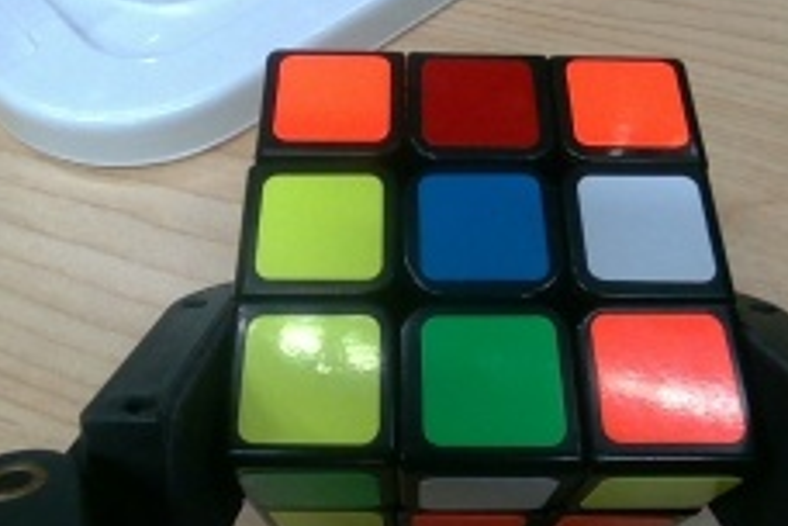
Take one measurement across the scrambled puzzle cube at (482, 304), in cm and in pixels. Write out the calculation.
True size ≈ 5.0 cm
Edge pixels: (240, 304), (734, 304)
Size in pixels = 734 - 240 = 494 px
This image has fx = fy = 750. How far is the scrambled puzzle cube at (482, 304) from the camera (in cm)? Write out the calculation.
Depth = focal length * true size / size in pixels = 750 * 5.0 / 494 = 7.6 cm
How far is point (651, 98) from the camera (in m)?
0.086
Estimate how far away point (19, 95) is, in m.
0.162
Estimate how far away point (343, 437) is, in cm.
7.0
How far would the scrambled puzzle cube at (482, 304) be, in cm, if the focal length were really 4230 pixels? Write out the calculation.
Depth = focal length * true size / size in pixels = 4230 * 5.0 / 494 = 42.8 cm
